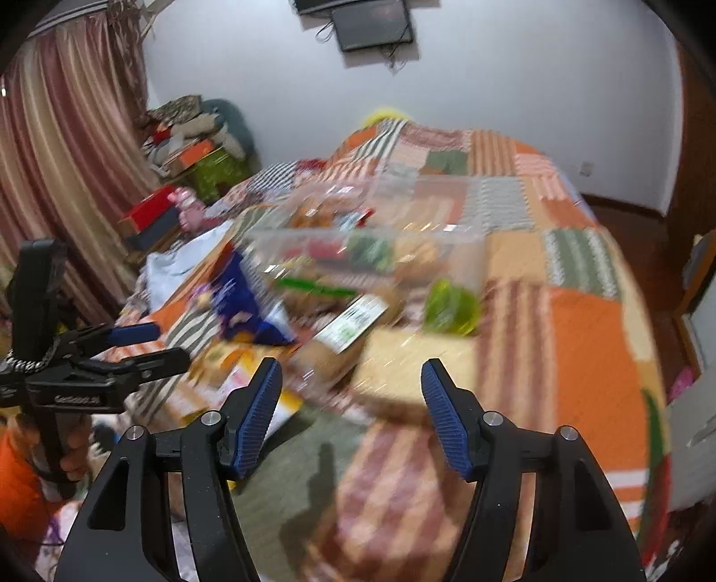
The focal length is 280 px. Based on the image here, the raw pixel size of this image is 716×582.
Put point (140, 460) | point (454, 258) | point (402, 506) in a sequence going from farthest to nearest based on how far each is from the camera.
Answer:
1. point (454, 258)
2. point (402, 506)
3. point (140, 460)

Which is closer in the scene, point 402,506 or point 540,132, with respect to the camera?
point 402,506

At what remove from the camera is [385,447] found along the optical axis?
0.156 meters

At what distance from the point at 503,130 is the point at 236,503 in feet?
5.793

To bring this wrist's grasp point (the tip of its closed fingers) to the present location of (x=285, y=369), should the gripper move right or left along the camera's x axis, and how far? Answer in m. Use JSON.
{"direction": "left", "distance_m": 0.048}

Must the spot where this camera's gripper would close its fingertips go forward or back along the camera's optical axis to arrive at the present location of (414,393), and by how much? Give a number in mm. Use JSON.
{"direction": "forward", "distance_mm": 21}

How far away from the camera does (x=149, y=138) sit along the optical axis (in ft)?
4.561

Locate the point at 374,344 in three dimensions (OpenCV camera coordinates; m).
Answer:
(0.016, 0.032, 0.183)

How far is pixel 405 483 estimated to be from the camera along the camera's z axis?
134 millimetres

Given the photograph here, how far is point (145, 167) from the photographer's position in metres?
1.310

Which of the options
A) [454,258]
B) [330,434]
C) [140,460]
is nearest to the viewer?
[140,460]

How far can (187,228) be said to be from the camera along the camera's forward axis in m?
1.011

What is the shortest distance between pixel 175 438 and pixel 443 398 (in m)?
0.091

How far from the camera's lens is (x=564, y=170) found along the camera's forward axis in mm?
1181

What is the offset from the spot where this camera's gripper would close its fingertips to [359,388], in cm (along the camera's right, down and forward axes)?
(0.4, 1.8, 3.0)

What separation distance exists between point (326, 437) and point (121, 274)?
180.3 centimetres

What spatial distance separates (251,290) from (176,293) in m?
0.337

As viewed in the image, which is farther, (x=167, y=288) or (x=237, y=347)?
(x=167, y=288)

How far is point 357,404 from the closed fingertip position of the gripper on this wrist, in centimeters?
6.6

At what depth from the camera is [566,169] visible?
1.167 meters

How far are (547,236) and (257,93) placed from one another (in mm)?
1803

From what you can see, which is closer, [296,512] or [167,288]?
[296,512]

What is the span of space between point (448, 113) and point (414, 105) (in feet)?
0.645

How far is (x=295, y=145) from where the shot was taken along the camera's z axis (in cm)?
157.5

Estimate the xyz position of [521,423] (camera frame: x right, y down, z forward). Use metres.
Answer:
(0.114, 0.084, 0.144)

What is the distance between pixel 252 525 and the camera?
12.4cm

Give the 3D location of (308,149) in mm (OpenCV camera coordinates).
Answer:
(-262, -944, 1582)
